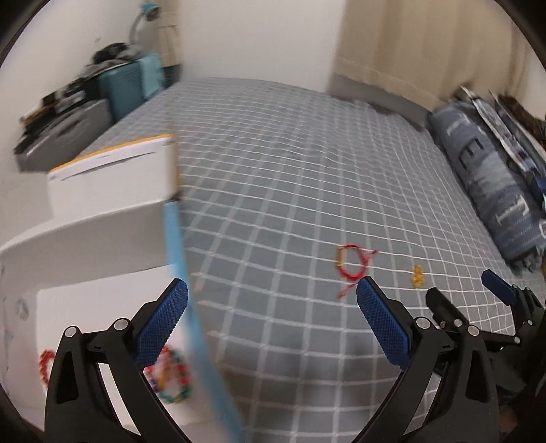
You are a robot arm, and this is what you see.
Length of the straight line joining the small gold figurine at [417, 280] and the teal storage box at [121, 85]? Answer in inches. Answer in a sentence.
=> The distance separating the small gold figurine at [417, 280] and the teal storage box at [121, 85] is roughly 47.0 inches.
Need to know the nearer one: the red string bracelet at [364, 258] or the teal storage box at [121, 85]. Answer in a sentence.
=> Between the red string bracelet at [364, 258] and the teal storage box at [121, 85], the one closer to the camera is the red string bracelet.
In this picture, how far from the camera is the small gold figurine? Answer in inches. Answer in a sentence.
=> The picture puts the small gold figurine at a depth of 11.8 inches.
